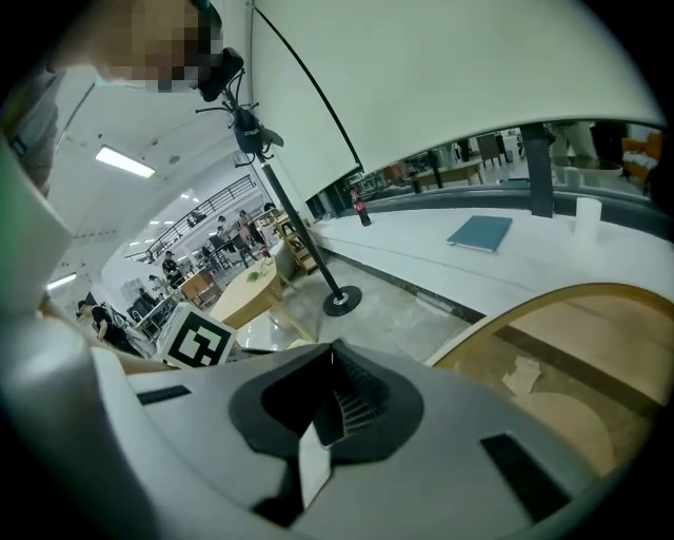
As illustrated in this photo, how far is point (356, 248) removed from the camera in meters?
1.17

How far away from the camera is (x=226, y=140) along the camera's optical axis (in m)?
2.43

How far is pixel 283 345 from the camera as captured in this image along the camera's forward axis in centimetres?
101.4

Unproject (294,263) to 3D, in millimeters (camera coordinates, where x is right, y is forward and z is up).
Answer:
(-537, 2081, 69)

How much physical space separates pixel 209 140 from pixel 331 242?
3308 millimetres

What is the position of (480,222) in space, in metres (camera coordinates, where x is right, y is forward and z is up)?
(0.499, 0.420, 0.158)

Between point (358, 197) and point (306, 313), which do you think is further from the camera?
point (306, 313)

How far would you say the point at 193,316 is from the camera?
5.07 inches

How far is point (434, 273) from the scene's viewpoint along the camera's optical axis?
1.946 ft

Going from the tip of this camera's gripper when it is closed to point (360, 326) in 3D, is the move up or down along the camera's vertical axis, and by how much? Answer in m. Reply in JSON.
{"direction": "down", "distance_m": 0.268}

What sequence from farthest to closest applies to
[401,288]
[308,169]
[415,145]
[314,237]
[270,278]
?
[314,237] → [308,169] → [401,288] → [270,278] → [415,145]

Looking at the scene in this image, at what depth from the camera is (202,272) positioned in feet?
9.39

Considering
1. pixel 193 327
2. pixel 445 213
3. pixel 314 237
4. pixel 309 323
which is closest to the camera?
pixel 193 327

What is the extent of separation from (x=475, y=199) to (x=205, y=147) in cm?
422.0

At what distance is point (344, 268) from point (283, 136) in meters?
1.66

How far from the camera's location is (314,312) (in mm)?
1155

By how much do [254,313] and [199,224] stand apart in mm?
4482

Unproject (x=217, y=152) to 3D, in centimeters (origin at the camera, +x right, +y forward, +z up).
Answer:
(-248.4, 247.0, 245.9)

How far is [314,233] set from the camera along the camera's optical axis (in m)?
2.06

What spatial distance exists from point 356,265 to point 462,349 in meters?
1.25

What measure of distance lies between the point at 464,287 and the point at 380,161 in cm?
69.9

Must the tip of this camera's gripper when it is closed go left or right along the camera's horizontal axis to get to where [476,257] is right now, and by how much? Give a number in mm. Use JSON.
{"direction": "right", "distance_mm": 405}

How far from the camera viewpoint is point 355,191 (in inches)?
35.55

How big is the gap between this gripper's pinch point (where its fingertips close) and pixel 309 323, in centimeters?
104.3

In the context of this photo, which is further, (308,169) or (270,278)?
(308,169)

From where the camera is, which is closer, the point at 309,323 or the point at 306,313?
the point at 309,323

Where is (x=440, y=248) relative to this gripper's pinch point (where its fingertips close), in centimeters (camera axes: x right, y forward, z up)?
(35.9, 36.3, 11.9)
